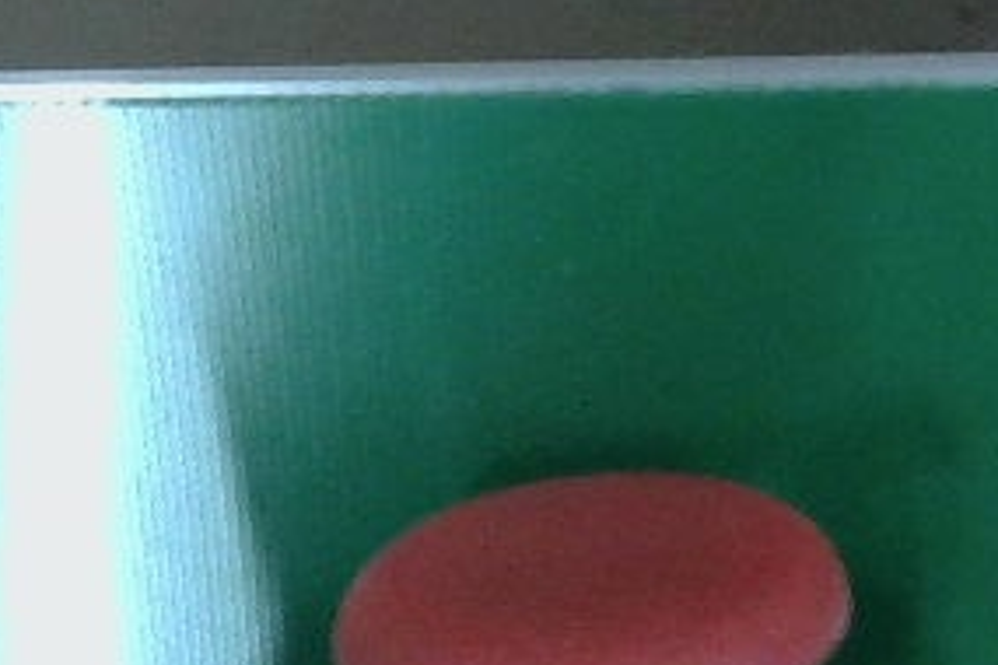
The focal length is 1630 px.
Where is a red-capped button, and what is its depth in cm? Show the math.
Position in the image: (593, 624)
Endpoints: (337, 649), (849, 598)
Apparent size = √((849 − 337)² + (649 − 598)²) = 515 px
Physical size ≈ 4.0 cm
Depth = focal length × physical size / apparent size = 1630 × 4.0 / 515 = 12.7 cm
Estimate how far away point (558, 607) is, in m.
0.125
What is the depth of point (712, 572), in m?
0.126
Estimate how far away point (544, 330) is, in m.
0.142
